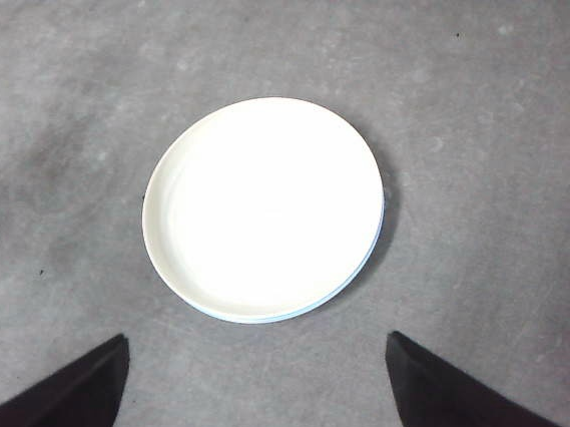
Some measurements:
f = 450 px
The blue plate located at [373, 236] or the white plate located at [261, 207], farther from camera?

The white plate is the farther one.

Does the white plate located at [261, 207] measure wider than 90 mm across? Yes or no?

yes

